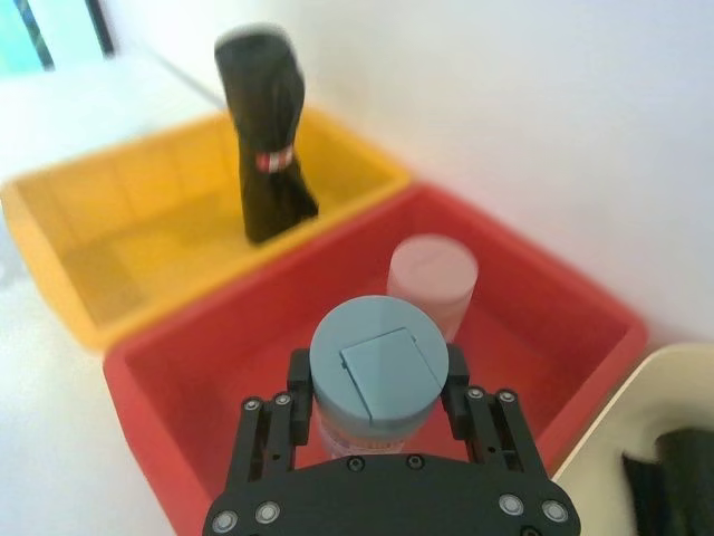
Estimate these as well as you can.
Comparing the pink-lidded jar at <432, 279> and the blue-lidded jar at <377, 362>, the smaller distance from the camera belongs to the blue-lidded jar.
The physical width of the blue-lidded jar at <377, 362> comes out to 4.8 cm.
